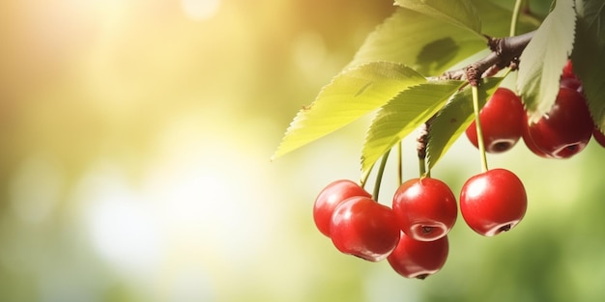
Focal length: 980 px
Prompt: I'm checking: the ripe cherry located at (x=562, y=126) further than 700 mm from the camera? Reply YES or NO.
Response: NO.

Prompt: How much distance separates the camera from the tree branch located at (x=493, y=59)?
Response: 315 mm.

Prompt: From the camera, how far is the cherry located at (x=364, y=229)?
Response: 307 mm.

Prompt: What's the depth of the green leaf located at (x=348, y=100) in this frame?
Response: 314 mm.

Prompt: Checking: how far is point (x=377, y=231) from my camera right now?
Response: 309 mm.

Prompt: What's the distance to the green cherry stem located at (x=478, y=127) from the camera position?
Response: 313 mm.

